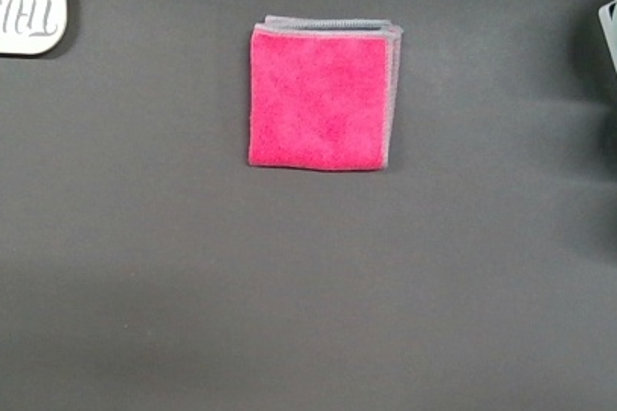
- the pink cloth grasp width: 11.9 cm
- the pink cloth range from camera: 49.5 cm
